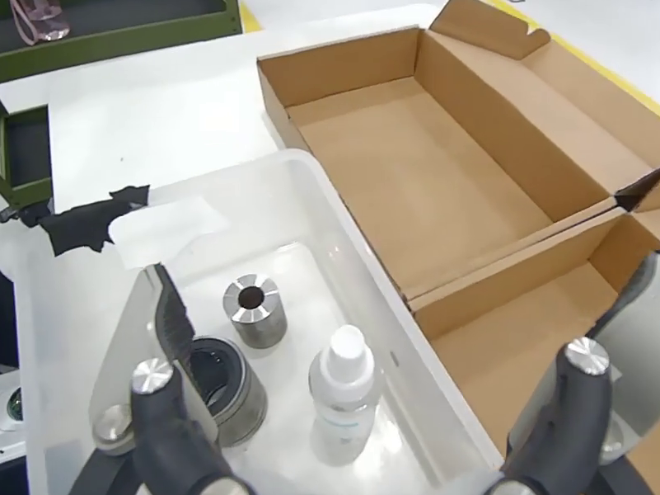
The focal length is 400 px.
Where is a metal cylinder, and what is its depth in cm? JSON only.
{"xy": [254, 311], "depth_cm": 27.0}
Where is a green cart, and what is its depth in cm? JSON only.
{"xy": [137, 36], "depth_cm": 86.8}
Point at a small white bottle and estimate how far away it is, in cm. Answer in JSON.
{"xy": [343, 390], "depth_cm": 18.4}
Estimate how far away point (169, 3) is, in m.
1.017
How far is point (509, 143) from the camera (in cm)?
41.1
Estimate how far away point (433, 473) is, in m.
0.258
